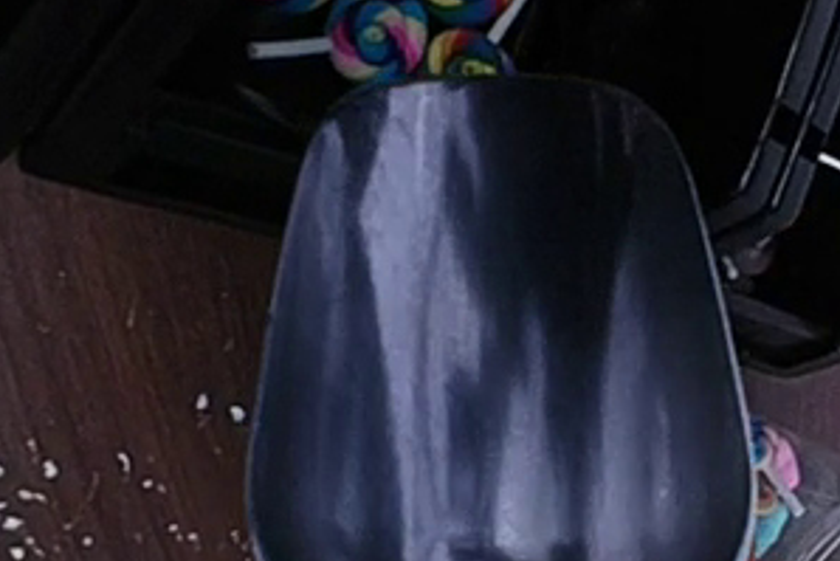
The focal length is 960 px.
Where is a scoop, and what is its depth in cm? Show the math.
Pixel: (500, 494)
Edge pixels: (249, 500), (751, 500)
Size in pixels = 751 - 249 = 502 px
Actual size ≈ 5.8 cm
Depth = focal length * actual size / size in pixels = 960 * 5.8 / 502 = 11.1 cm
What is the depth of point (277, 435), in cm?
10.7
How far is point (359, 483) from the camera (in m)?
0.107
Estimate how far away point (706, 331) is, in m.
0.121
